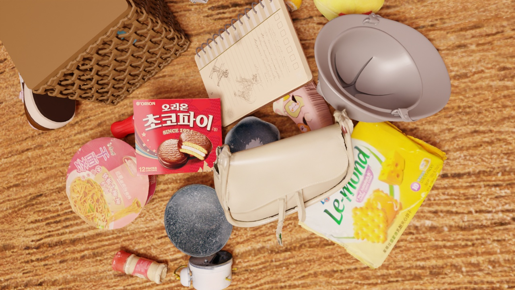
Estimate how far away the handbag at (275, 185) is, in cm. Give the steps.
Edge pixels: (218, 198), (354, 157)
Real span ≈ 22.1 cm
Span in the image = √((354 - 218)² + (198 - 157)²) = 142 px
Focal length ≈ 370 px
Distance from the camera = focal length × real span / span in the image = 370 × 22.1 / 142 = 57.6 cm
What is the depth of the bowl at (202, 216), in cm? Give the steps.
Edge pixels: (198, 184), (198, 257)
Real span ≈ 14.2 cm
Span in the image = 257 - 184 = 73 px
Distance from the camera = focal length × real span / span in the image = 370 × 14.2 / 73 = 72.0 cm
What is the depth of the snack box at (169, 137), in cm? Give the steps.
Edge pixels: (134, 136), (222, 136)
Real span ≈ 16.0 cm
Span in the image = 222 - 134 = 88 px
Distance from the camera = focal length × real span / span in the image = 370 × 16.0 / 88 = 67.3 cm
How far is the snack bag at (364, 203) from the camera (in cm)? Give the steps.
Edge pixels: (416, 138), (348, 252)
Real span ≈ 23.4 cm
Span in the image = √((416 - 348)² + (252 - 138)²) = 133 px
Distance from the camera = focal length × real span / span in the image = 370 × 23.4 / 133 = 65.1 cm
